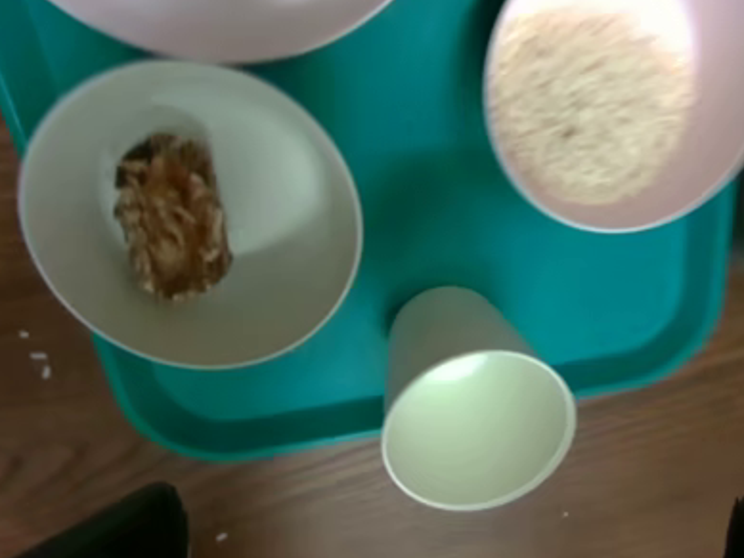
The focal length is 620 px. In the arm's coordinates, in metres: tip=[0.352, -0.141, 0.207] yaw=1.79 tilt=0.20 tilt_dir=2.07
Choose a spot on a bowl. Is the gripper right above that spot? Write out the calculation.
Bowl: pixel (289, 199)
Going straight down, the gripper lands at: (370, 194)
Offset right in the image ~ -0.034 m
Offset up in the image ~ 0.003 m
Image right, in the arm's axes = (cos(yaw), sin(yaw)) = (cos(1.79), sin(1.79)) = (-0.217, 0.976)
Image up, in the arm's axes = (-sin(yaw), cos(yaw)) = (-0.976, -0.217)
Move = offset right * image right + offset up * image up = -0.034 * (-0.217, 0.976) + 0.003 * (-0.976, -0.217) = (0.004, -0.034) m
Target = tip + move = (0.352, -0.141) + (0.004, -0.034) = (0.356, -0.175) m
Distance to move = sqrt(0.004**2 + (-0.034)**2) = 0.034 m
Lined up (within 0.02 m)? 0.034 >= 0.02, so no
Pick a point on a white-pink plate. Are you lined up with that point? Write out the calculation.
White-pink plate: pixel (199, 6)
Going straight down, the gripper lands at: (370, 194)
Offset right in the image ~ -0.062 m
Offset up in the image ~ 0.077 m
Image right, in the arm's axes = (cos(yaw), sin(yaw)) = (cos(1.79), sin(1.79)) = (-0.217, 0.976)
Image up, in the arm's axes = (-sin(yaw), cos(yaw)) = (-0.976, -0.217)
Move = offset right * image right + offset up * image up = -0.062 * (-0.217, 0.976) + 0.077 * (-0.976, -0.217) = (-0.062, -0.077) m
Target = tip + move = (0.352, -0.141) + (-0.062, -0.077) = (0.290, -0.218) m
Distance to move = sqrt((-0.062)**2 + (-0.077)**2) = 0.099 m
Lined up (within 0.02 m)? 0.099 >= 0.02, so no
